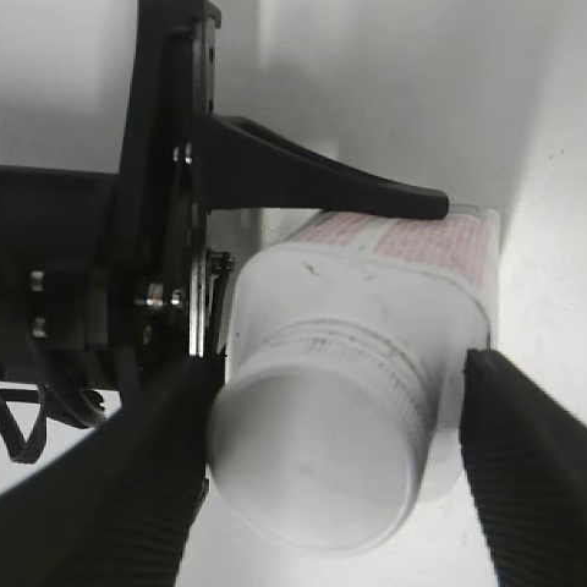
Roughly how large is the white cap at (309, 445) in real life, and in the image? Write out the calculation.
Physical span ≈ 3.6 cm
Edges: (210, 456), (425, 433)
Apparent span = √((425 − 210)² + (456 − 433)²) = 216 px
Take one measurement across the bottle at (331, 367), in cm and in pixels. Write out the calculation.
Physical span ≈ 4.8 cm
Edges: (229, 347), (463, 393)
Apparent span = √((463 − 229)² + (393 − 347)²) = 238 px
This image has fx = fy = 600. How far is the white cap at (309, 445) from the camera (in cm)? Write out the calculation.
Depth = focal length × physical span ÷ apparent span = 600 × 3.6 ÷ 216 = 10.0 cm
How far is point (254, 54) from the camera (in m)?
0.208
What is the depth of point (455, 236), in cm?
14.0
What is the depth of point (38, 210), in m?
0.148
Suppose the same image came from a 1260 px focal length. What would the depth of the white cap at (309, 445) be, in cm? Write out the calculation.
Depth = focal length × physical span ÷ apparent span = 1260 × 3.6 ÷ 216 = 21.0 cm
